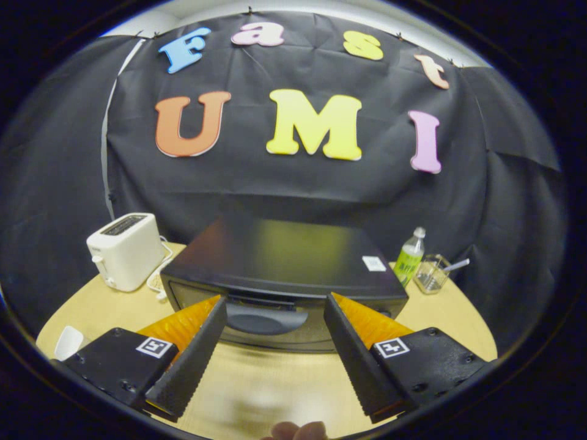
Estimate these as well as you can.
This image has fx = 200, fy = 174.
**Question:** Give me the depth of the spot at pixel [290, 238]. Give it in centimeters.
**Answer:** about 33.0 cm

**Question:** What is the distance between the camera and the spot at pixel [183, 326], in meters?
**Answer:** about 0.087 m

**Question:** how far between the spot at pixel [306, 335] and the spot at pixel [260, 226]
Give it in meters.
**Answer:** about 0.236 m

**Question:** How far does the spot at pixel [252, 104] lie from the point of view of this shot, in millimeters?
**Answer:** about 582 mm

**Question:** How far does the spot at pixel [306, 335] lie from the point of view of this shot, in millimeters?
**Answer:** about 231 mm

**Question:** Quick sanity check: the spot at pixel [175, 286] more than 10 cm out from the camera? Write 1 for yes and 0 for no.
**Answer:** 1

